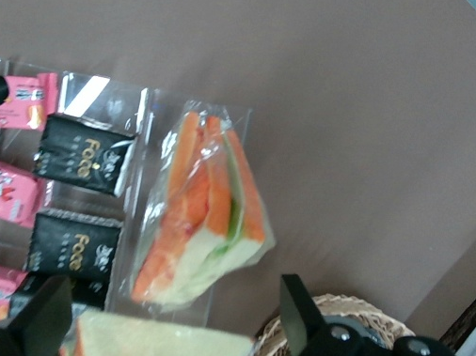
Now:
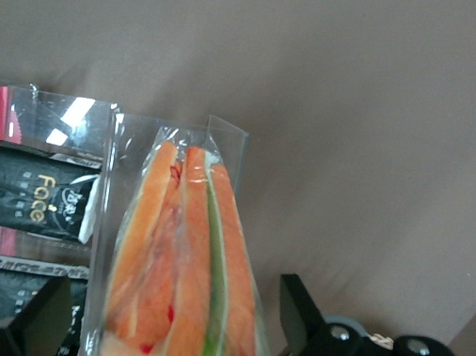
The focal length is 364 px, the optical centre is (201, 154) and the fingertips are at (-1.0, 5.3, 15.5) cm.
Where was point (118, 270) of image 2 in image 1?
[169, 183]
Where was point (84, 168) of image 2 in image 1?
[121, 136]
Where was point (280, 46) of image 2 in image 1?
[277, 49]
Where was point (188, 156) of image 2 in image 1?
[208, 122]
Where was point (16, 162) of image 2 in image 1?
[69, 128]
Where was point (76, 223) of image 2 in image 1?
[113, 179]
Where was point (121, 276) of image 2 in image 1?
[172, 185]
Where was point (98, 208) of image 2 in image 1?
[130, 168]
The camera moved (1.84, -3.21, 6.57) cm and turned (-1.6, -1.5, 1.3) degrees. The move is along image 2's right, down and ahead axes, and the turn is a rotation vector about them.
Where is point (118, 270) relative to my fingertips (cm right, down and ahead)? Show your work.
Same point in image 1: (169, 183)
Lens distortion: small
Corrected for the turn = (169, 183) rotated by (1.6, 1.5, -1.3) degrees = (179, 173)
Parallax in y = 173 − 270 = -97 px
Pixels from centre = 173 − 154 = 19 px
Depth = (focal length × move down − pixels from centre × move ahead) / parallax = (364 × (-3.21) − 19 × 6.57) / (-97) = (-1168.44 − 124.83) / (-97) = -1293.27 / (-97) = 13.3 cm
Right of the camera = (x − centre x) × depth / focal length = (118 − 201) × 13.3 / 364 = -3.0 cm
Down from the camera = (y − centre y) × depth / focal length = (270 − 154) × 13.3 / 364 = 4.2 cm
Offset = (right, down, depth) − fingertips = (-3.0, 4.2, 13.3) − (-1.0, 5.3, 15.5) = (-2.0, -1.1, -2.2) cm
Between the fingers? maybe
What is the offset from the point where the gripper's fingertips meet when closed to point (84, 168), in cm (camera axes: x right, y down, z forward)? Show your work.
Same point in image 1: (121, 136)
Lens distortion: small
Corrected for the turn = (121, 136) rotated by (1.6, 1.5, -1.3) degrees = (130, 128)
Parallax in x = 130 − 84 = 46 px
Pixels from centre = 130 − 201 = -71 px
Depth = (focal length × move right − pixels from centre × move ahead) / parallax = (364 × 1.84 − (-71) × 6.57) / 46 = (669.76 − (-466.47)) / 46 = 1136.23 / 46 = 24.7 cm
Right of the camera = (x − centre x) × depth / focal length = (84 − 201) × 24.7 / 364 = -7.9 cm
Down from the camera = (y − centre y) × depth / focal length = (168 − 154) × 24.7 / 364 = 1.0 cm
Offset = (right, down, depth) − fingertips = (-7.9, 1.0, 24.7) − (-1.0, 5.3, 15.5) = (-6.9, -4.3, 9.2) cm
Between the fingers? no
